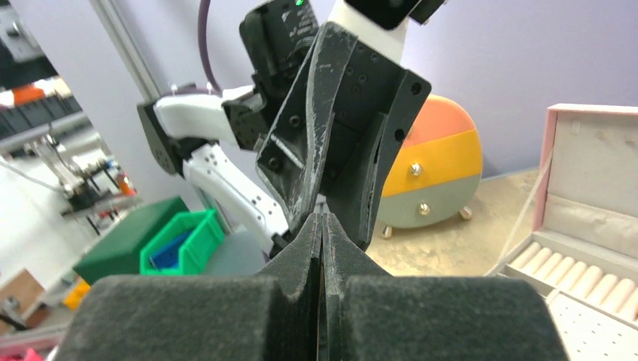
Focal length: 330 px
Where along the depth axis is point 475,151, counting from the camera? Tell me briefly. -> Roughly 54.8cm from the viewpoint.
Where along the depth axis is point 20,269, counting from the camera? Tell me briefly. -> Roughly 230.6cm from the viewpoint.
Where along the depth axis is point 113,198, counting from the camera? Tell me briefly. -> Roughly 147.1cm from the viewpoint.
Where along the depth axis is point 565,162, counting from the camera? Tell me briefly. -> Roughly 39.1cm from the viewpoint.
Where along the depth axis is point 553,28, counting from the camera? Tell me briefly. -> Roughly 61.0cm from the viewpoint.
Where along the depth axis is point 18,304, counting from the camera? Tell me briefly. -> Roughly 217.1cm from the viewpoint.
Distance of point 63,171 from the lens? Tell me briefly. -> It's 119.9cm away.
